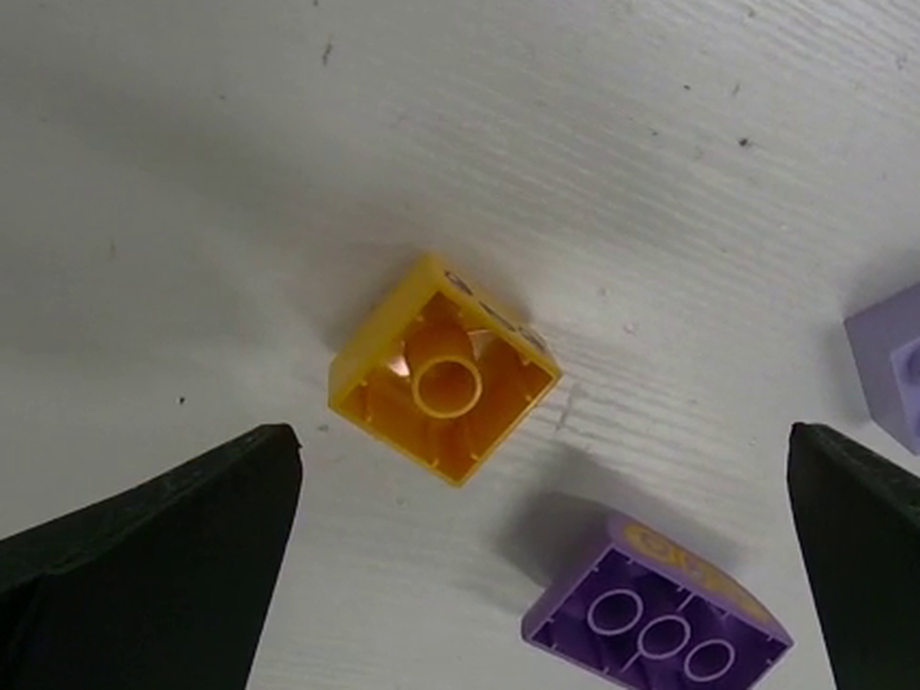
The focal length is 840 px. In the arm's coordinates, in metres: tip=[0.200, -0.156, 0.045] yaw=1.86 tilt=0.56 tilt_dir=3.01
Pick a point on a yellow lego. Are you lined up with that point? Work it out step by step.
Yellow lego: pixel (438, 376)
Where the gripper would land: (519, 403)
Offset right in the image ≈ -0.015 m
Offset up in the image ≈ 0.006 m
Image right, in the arm's axes = (cos(yaw), sin(yaw)) = (cos(1.86), sin(1.86)) = (-0.285, 0.958)
Image up, in the arm's axes = (-sin(yaw), cos(yaw)) = (-0.958, -0.285)
Move = offset right × image right + offset up × image up = -0.015 × (-0.285, 0.958) + 0.006 × (-0.958, -0.285) = (-0.001, -0.016) m
Goal = tip + move = (0.200, -0.156) + (-0.001, -0.016) = (0.199, -0.172) m
Length of the move = √((-0.001)² + (-0.016)²) = 0.016 m
Lined up (within 0.02 m)? 0.016 < 0.02, so yes
